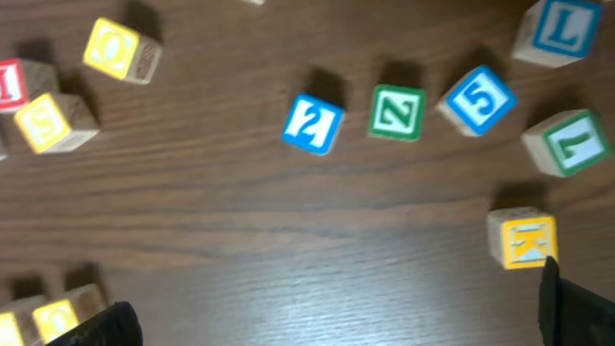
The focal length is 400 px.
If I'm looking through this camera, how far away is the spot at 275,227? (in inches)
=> About 11.1 in from the camera.
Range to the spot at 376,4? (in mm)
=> Depth: 257 mm.
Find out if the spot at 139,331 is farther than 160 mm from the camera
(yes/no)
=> no
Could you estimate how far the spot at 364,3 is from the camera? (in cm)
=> Around 25.8 cm.
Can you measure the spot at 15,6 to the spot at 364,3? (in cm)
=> It's about 24.8 cm.
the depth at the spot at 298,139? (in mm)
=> 243 mm, roughly.
